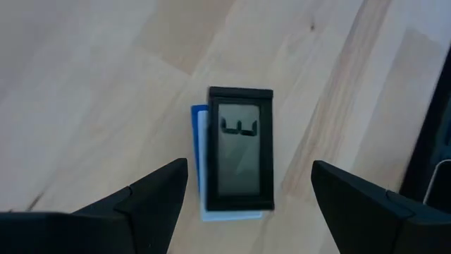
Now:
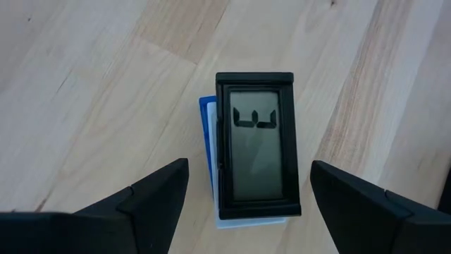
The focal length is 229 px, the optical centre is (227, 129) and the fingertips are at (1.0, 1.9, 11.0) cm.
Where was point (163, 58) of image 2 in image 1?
[160, 68]
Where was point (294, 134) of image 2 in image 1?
[271, 142]
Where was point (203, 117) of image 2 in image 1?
[193, 123]
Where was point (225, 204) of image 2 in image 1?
[211, 199]
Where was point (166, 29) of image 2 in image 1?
[164, 42]
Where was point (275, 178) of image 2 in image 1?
[254, 178]
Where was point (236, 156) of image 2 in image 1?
[221, 158]
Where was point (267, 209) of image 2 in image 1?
[246, 202]
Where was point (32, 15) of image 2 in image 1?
[38, 24]
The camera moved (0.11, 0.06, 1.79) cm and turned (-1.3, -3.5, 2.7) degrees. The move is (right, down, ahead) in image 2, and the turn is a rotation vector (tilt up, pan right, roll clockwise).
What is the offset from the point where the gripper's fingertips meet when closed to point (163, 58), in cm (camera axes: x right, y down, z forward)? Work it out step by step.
Same point in image 1: (160, 68)
Lens distortion: small
With the camera's turn undone = (160, 68) rotated by (1.3, 3.5, -2.7) degrees = (172, 66)
Disparity in x = 172 - 163 = 9 px, too small to triangulate
Depth by eye ≈ 14.7 cm
Right of the camera = (x - centre x) × depth / focal length = (163 - 227) × 14.7 / 229 = -4.1 cm
Down from the camera = (y - centre y) × depth / focal length = (58 - 129) × 14.7 / 229 = -4.6 cm
From the fingertips = (right, down, depth) - fingertips = (-4.1, -4.6, 14.7) - (1.0, 1.9, 11.0) = (-5.1, -6.5, 3.7) cm
Is that point where the fingertips would close? no
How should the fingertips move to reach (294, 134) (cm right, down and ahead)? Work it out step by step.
Same point in image 1: (271, 142)
Lens distortion: small
With the camera's turn undone = (271, 142) rotated by (1.3, 3.5, -2.7) degrees = (286, 134)
Disparity in x = 286 - 294 = -8 px, too small to triangulate
Depth by eye ≈ 10.4 cm
Right of the camera = (x - centre x) × depth / focal length = (294 - 227) × 10.4 / 229 = 3.0 cm
Down from the camera = (y - centre y) × depth / focal length = (134 - 129) × 10.4 / 229 = 0.2 cm
From the fingertips = (right, down, depth) - fingertips = (3.0, 0.2, 10.4) - (1.0, 1.9, 11.0) = (2.0, -1.7, -0.6) cm
Is that point where the fingertips would close? maybe
